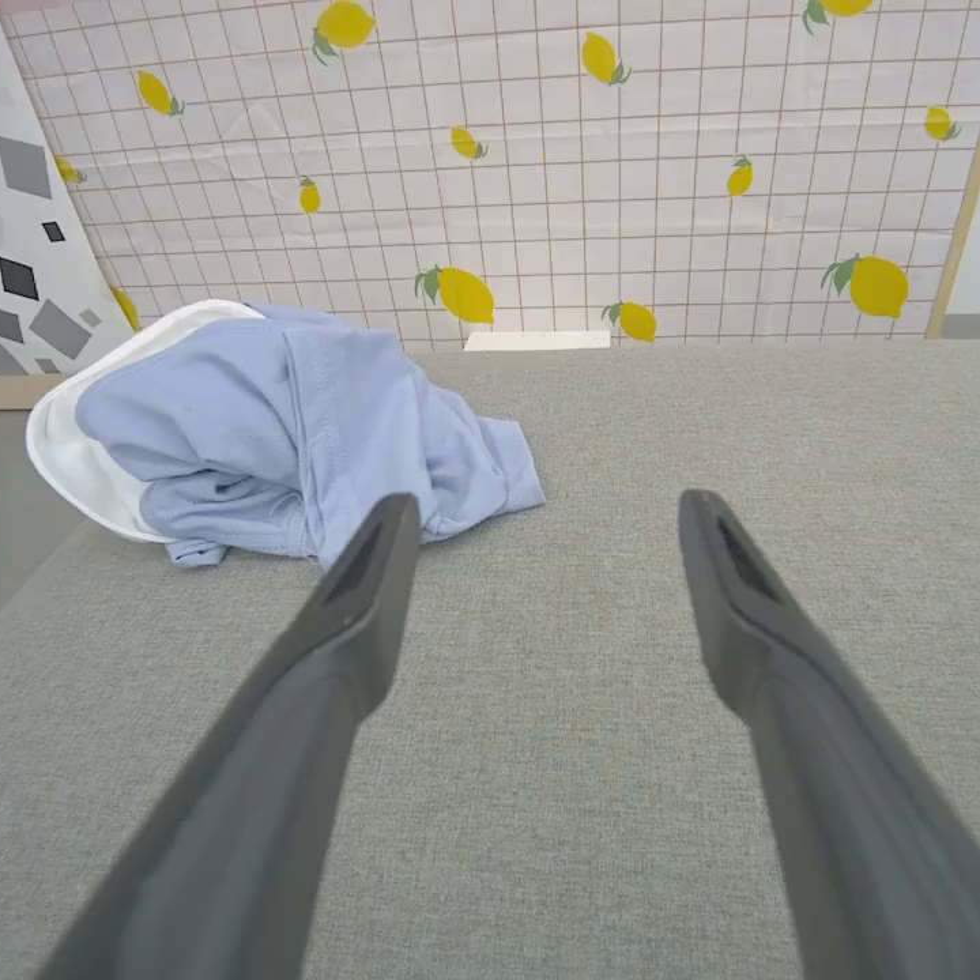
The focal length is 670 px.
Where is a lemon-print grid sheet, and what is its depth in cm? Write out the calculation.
Location: (660, 172)
Opposite edges: (66, 174), (967, 174)
Span in the image = 967 - 66 = 901 px
Physical span: about 122.9 cm
Depth = focal length * physical span / span in the image = 670 * 122.9 / 901 = 91.4 cm
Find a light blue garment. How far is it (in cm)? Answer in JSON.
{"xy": [272, 423], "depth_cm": 31.8}
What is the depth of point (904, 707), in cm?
23.4
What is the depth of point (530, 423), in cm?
40.0
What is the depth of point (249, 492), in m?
0.333
